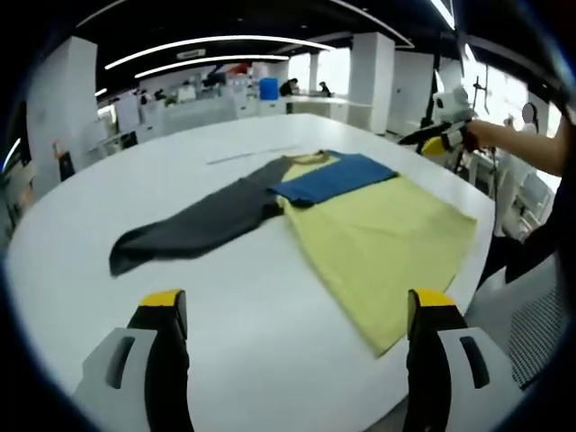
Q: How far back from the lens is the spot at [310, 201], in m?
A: Somewhere near 0.315 m.
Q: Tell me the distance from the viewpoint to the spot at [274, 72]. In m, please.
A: Maybe 5.425 m.
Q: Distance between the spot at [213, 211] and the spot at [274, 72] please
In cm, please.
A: The distance is about 715.1 cm.
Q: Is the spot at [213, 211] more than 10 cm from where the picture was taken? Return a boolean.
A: True
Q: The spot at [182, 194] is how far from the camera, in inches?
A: Estimated at 13.3 in.
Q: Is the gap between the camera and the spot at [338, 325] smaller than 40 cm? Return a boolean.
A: True
